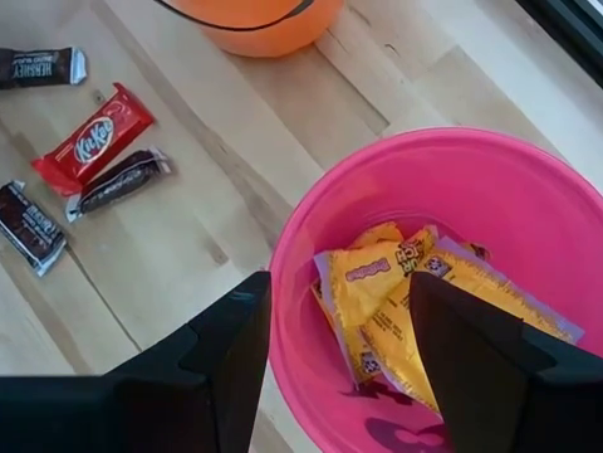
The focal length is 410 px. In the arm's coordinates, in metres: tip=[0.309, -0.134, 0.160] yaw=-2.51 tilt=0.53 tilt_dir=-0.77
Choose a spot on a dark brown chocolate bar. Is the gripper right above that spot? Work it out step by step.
Dark brown chocolate bar: at (30, 230)
Where the gripper would land: (353, 291)
Error right in the image ~ -0.224 m
Error up in the image ~ 0.040 m
Image right, in the arm's axes = (cos(yaw), sin(yaw)) = (cos(-2.51), sin(-2.51)) = (-0.807, -0.590)
Image up, in the arm's axes = (-sin(yaw), cos(yaw)) = (0.590, -0.807)
Move = error right * image right + error up * image up = -0.224 * (-0.807, -0.590) + 0.040 * (0.590, -0.807) = (0.204, 0.100) m
New position = tip + move = (0.309, -0.134) + (0.204, 0.100) = (0.513, -0.034) m
Length of the move = sqrt(0.204**2 + 0.100**2) = 0.227 m
Lined up (within 0.02 m)? 0.227 >= 0.02, so no
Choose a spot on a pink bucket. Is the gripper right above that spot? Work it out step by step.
Pink bucket: at (466, 180)
Where the gripper would land: (353, 291)
Error right in the image ~ 0.054 m
Error up in the image ~ 0.051 m
Image right, in the arm's axes = (cos(yaw), sin(yaw)) = (cos(-2.51), sin(-2.51)) = (-0.807, -0.590)
Image up, in the arm's axes = (-sin(yaw), cos(yaw)) = (0.590, -0.807)
Move = error right * image right + error up * image up = 0.054 * (-0.807, -0.590) + 0.051 * (0.590, -0.807) = (-0.013, -0.073) m
New position = tip + move = (0.309, -0.134) + (-0.013, -0.073) = (0.296, -0.207) m
Length of the move = sqrt((-0.013)**2 + (-0.073)**2) = 0.074 m
Lined up (within 0.02 m)? 0.074 >= 0.02, so no
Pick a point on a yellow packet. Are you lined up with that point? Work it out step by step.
Yellow packet: at (366, 271)
Where the gripper would land: (353, 291)
Error right in the image ~ 0.007 m
Error up in the image ~ 0.011 m
Image right, in the arm's axes = (cos(yaw), sin(yaw)) = (cos(-2.51), sin(-2.51)) = (-0.807, -0.590)
Image up, in the arm's axes = (-sin(yaw), cos(yaw)) = (0.590, -0.807)
Move = error right * image right + error up * image up = 0.007 * (-0.807, -0.590) + 0.011 * (0.590, -0.807) = (0.001, -0.013) m
New position = tip + move = (0.309, -0.134) + (0.001, -0.013) = (0.310, -0.147) m
Length of the move = sqrt(0.001**2 + (-0.013)**2) = 0.013 m
Lined up (within 0.02 m)? 0.013 < 0.02, so yes
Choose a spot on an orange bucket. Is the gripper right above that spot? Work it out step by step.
Orange bucket: at (254, 27)
Where the gripper would land: (353, 291)
Error right in the image ~ -0.048 m
Error up in the image ~ 0.132 m
Image right, in the arm's axes = (cos(yaw), sin(yaw)) = (cos(-2.51), sin(-2.51)) = (-0.807, -0.590)
Image up, in the arm's axes = (-sin(yaw), cos(yaw)) = (0.590, -0.807)
Move = error right * image right + error up * image up = -0.048 * (-0.807, -0.590) + 0.132 * (0.590, -0.807) = (0.117, -0.078) m
New position = tip + move = (0.309, -0.134) + (0.117, -0.078) = (0.426, -0.212) m
Length of the move = sqrt(0.117**2 + (-0.078)**2) = 0.141 m
Lined up (within 0.02 m)? 0.141 >= 0.02, so no
